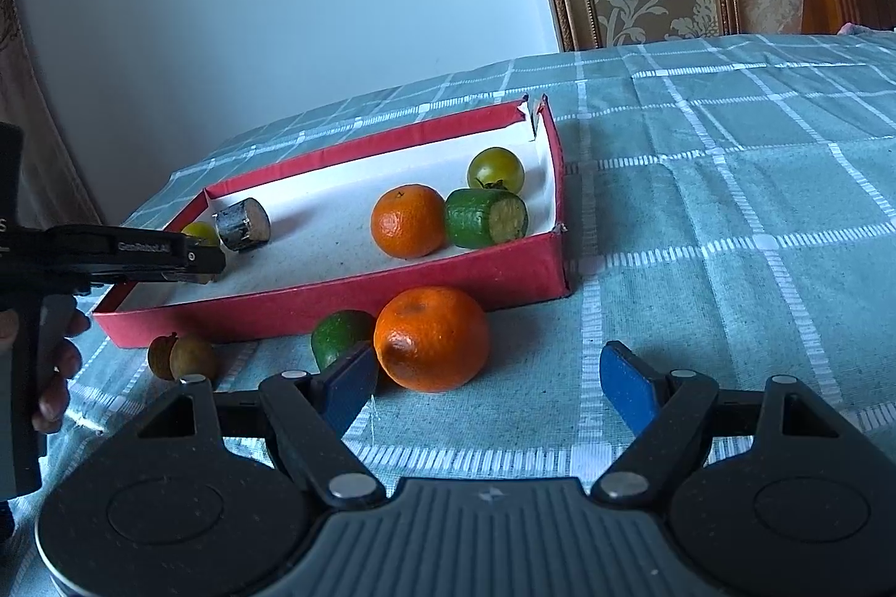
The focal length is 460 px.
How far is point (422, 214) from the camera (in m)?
0.237
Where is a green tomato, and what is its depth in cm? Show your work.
Position in the image: (495, 168)
Edges: (469, 165), (524, 173)
Size in the image = √((524 - 469)² + (173 - 165)²) = 56 px
Actual size ≈ 3.3 cm
Depth = focal length · actual size / size in the image = 460 · 3.3 / 56 = 27.1 cm
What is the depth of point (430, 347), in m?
0.155
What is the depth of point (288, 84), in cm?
83.7
